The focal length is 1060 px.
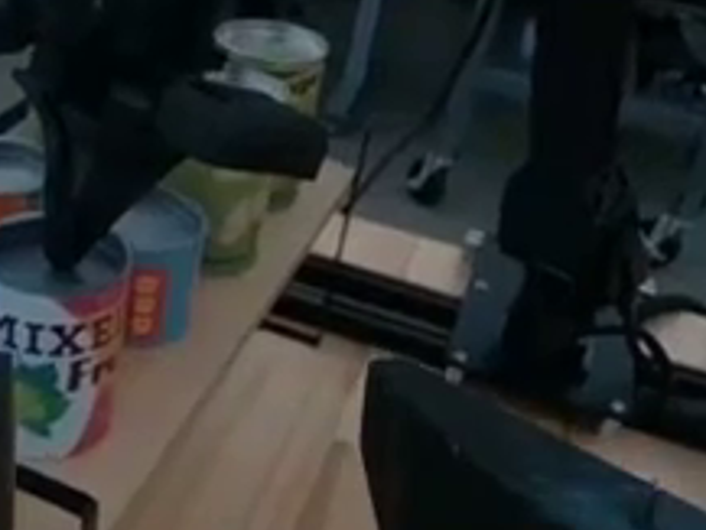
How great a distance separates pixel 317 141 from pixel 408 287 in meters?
0.504

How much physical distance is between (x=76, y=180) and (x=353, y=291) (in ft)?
1.521

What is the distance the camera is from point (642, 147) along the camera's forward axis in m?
3.426

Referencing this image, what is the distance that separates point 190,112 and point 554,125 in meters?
0.391

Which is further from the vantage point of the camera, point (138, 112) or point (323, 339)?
point (323, 339)

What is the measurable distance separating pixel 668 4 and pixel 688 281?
2.665 feet

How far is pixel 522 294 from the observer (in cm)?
78.9

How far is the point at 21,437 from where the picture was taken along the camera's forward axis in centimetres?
41.9

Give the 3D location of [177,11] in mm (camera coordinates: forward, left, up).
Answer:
(372, 63, 91)

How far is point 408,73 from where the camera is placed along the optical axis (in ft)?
11.778

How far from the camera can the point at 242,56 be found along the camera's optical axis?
1.949 feet

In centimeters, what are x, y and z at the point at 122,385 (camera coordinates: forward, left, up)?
(48.4, 10.8, -5.6)

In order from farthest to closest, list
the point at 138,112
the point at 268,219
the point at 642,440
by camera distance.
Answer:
1. the point at 642,440
2. the point at 268,219
3. the point at 138,112

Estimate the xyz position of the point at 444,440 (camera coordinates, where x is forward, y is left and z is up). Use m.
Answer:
(0.091, -0.007, -0.014)

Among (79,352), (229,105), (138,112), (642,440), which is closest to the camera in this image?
(229,105)

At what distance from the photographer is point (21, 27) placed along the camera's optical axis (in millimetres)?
343

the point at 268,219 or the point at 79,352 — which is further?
the point at 268,219

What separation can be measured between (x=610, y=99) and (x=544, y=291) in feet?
0.524

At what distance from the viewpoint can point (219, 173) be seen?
1.789ft

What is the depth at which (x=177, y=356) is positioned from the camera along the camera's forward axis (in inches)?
20.07

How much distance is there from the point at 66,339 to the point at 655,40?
3.128 metres

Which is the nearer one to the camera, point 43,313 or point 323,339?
point 43,313

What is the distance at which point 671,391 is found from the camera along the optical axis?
812 millimetres
